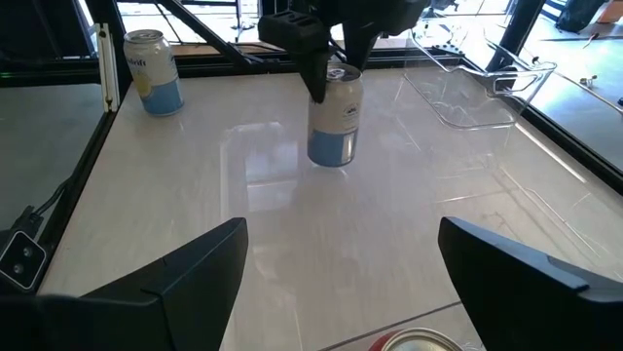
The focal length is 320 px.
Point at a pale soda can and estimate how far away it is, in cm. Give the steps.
Pixel: (334, 123)
Endpoints: (326, 166), (340, 64)
Apparent size = √((340 − 326)² + (166 − 64)²) = 103 px
True size ≈ 13.0 cm
Distance from the camera = focal length × true size / apparent size = 320 × 13.0 / 103 = 40.4 cm
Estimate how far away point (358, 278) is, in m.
0.332
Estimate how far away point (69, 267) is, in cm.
32.1
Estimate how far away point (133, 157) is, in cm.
45.1
